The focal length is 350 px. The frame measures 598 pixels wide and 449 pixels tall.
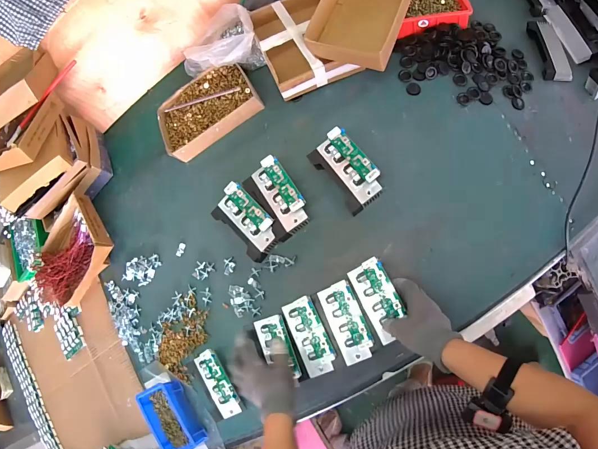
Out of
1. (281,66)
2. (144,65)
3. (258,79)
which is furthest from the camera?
(144,65)

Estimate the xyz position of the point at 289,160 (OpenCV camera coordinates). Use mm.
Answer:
(-17, -115, 620)

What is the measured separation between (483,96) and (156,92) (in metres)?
0.746

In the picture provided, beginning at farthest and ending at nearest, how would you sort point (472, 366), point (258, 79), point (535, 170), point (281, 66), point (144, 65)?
point (144, 65) > point (258, 79) > point (281, 66) > point (535, 170) > point (472, 366)

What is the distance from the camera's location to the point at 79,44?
63.1cm

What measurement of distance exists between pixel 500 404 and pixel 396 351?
0.213 metres

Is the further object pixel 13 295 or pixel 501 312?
pixel 13 295

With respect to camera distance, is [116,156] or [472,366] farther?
[116,156]

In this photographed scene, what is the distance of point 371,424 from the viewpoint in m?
0.576

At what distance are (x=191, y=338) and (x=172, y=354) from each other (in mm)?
58

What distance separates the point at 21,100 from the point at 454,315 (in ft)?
3.080

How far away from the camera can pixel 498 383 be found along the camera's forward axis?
310mm

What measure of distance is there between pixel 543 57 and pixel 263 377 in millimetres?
748

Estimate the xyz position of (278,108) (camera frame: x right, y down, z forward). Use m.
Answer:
(-0.038, -0.226, 0.648)

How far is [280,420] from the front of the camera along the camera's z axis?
0.402 metres

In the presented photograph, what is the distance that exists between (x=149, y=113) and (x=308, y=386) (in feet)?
2.342

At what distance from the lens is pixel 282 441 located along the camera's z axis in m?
0.387

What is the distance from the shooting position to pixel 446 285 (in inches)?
19.98

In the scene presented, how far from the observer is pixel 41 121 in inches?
22.27

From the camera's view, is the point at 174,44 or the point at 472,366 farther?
the point at 174,44

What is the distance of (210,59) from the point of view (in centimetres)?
60.6

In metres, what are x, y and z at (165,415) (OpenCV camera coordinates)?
(-0.271, 0.391, 0.590)

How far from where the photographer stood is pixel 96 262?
64.4 cm
